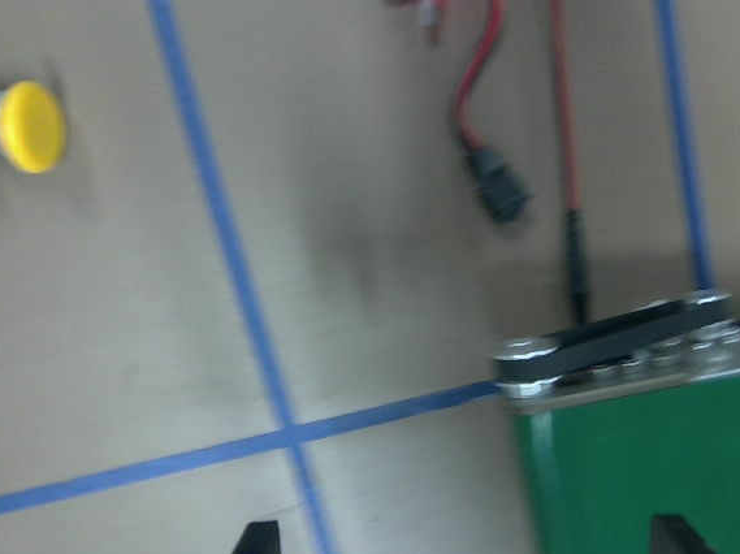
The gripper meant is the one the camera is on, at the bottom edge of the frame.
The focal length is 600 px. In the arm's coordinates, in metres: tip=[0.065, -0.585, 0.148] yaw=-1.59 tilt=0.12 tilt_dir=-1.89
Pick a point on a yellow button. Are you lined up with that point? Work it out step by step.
Yellow button: pixel (29, 122)
Spot straight below the gripper: (405, 381)
Error right in the picture ≈ -0.161 m
Error up in the picture ≈ 0.127 m
Picture right, in the arm's axes = (cos(yaw), sin(yaw)) = (cos(-1.59), sin(-1.59)) = (-0.019, -1.000)
Picture up, in the arm's axes = (-sin(yaw), cos(yaw)) = (1.000, -0.019)
Move = error right × picture right + error up × picture up = -0.161 × (-0.019, -1.000) + 0.127 × (1.000, -0.019) = (0.130, 0.159) m
New position = tip + move = (0.065, -0.585) + (0.130, 0.159) = (0.195, -0.426) m
Length of the move = √(0.130² + 0.159²) = 0.205 m
Lined up (within 0.02 m)? 0.205 ≥ 0.02, so no
